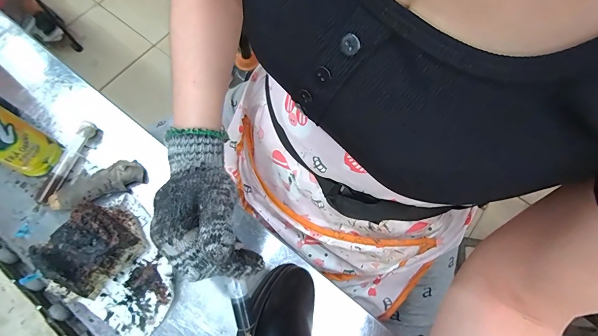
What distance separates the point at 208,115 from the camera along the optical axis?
11.83 inches

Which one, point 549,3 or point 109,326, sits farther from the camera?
point 109,326

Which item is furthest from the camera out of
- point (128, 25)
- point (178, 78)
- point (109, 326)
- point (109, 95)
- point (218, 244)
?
point (128, 25)

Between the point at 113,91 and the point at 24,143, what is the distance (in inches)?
41.84

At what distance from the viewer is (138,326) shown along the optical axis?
0.377 meters

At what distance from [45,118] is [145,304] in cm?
33.2

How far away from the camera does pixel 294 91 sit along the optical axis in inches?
7.76

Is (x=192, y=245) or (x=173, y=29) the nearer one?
(x=192, y=245)

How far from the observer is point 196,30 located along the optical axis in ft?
0.971

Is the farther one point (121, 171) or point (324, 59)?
point (121, 171)

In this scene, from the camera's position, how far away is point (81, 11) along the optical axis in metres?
1.480

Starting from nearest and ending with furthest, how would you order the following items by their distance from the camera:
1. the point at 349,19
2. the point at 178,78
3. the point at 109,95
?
the point at 349,19
the point at 178,78
the point at 109,95

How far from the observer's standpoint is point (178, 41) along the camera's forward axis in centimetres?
30.1

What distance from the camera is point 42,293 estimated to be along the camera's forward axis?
1.401 ft

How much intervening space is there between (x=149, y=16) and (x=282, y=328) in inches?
62.92

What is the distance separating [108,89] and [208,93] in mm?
1266

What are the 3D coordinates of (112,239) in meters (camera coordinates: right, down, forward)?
(-0.210, 0.081, 0.347)

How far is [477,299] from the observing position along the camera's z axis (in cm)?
26.6

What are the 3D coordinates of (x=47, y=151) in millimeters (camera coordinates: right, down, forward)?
(-344, -23, 421)

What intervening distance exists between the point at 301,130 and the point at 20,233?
409 mm

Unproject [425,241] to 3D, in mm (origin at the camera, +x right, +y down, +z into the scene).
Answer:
(143, 84, 349)

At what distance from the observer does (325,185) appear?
314 millimetres

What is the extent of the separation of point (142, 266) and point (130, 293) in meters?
0.034
